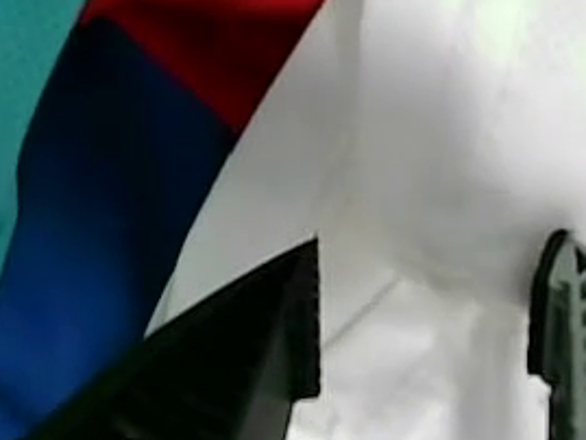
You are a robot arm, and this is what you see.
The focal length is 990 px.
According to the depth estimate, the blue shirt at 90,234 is 5.9 inches from the camera.
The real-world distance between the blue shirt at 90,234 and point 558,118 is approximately 2.8 inches.
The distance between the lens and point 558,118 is 5.1 inches.
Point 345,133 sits 5.5 inches from the camera.
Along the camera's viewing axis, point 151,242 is 5.9 inches out.
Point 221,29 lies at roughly 5.3 inches from the camera.
